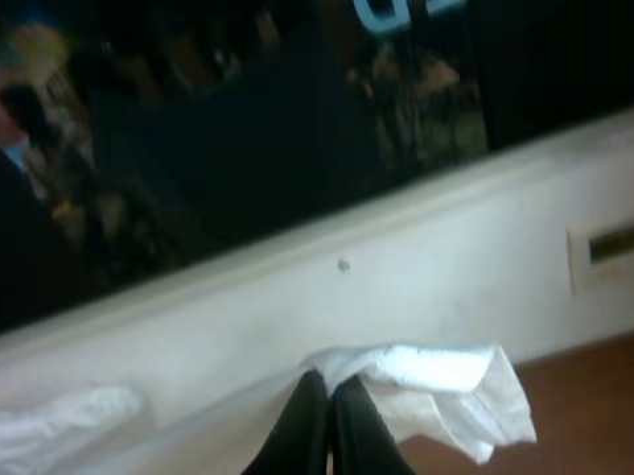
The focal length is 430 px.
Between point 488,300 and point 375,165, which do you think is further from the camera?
point 488,300

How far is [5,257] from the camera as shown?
2.051 feet

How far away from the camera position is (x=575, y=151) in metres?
0.547

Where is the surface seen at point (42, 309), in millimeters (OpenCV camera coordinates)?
(-430, 113, 681)

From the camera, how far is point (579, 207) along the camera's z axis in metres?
0.591

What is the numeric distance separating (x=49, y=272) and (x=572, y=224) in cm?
77.0

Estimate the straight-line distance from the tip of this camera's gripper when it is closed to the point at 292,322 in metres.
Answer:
0.620

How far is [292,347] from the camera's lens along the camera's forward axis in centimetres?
73.4

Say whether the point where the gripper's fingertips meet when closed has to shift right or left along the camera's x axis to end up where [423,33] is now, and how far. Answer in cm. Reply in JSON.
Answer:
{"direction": "right", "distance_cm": 11.8}

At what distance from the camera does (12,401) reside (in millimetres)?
799

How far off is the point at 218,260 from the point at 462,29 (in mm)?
440

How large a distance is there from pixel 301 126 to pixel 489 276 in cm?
37.2

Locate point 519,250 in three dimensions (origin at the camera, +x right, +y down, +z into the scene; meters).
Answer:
(0.304, 0.019, 0.632)

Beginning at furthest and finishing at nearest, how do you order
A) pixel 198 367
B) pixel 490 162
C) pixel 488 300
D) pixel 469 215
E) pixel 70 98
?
pixel 198 367, pixel 488 300, pixel 469 215, pixel 490 162, pixel 70 98

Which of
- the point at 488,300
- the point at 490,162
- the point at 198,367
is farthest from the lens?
the point at 198,367

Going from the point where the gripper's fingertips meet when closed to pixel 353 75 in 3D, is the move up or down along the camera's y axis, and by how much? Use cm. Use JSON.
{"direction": "up", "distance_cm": 22.5}

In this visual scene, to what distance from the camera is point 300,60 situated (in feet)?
1.609

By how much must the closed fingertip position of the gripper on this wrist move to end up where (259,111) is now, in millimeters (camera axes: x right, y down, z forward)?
(-72, -187, 426)

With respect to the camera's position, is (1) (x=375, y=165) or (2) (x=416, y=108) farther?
(1) (x=375, y=165)

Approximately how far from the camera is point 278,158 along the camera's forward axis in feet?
1.812

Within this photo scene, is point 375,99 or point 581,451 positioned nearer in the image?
point 375,99

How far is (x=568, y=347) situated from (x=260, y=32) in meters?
0.702

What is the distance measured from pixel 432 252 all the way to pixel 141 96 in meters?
0.441

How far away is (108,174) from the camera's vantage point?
22.05 inches

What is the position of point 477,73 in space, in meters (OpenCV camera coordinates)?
(0.190, -0.195, 0.499)

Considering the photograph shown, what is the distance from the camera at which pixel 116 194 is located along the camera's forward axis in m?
0.576

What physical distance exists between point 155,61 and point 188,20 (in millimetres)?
61
